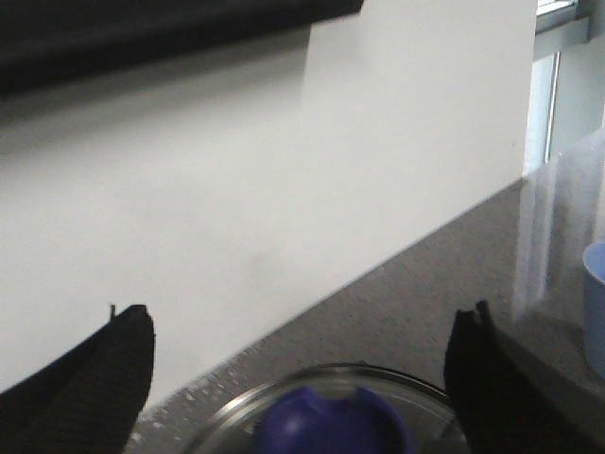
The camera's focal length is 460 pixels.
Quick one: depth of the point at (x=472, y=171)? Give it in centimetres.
about 65.1 cm

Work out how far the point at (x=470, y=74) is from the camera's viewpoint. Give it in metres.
about 0.584 m

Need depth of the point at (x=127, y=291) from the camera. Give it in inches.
about 15.9 in

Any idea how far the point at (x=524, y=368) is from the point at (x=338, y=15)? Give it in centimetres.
about 34.7 cm

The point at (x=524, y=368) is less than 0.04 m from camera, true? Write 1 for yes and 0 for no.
0

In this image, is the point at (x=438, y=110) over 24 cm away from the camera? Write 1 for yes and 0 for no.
1

